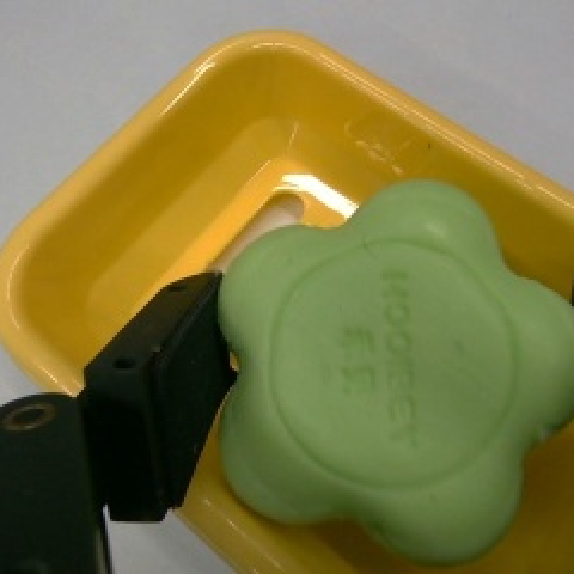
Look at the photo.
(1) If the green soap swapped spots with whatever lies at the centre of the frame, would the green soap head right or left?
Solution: Left
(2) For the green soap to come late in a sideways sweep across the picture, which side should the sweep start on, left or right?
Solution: Left
